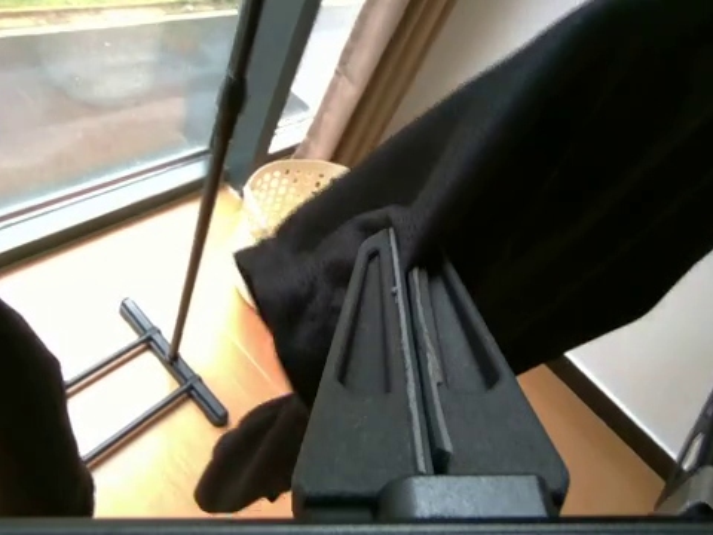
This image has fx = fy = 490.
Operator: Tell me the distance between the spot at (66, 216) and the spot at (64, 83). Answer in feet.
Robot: About 1.1 feet.
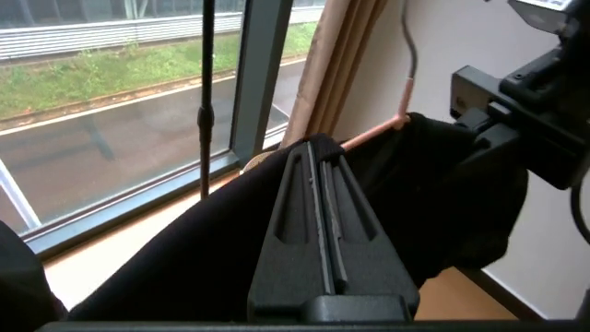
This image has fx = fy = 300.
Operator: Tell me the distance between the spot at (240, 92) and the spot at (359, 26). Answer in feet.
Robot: About 2.0 feet.
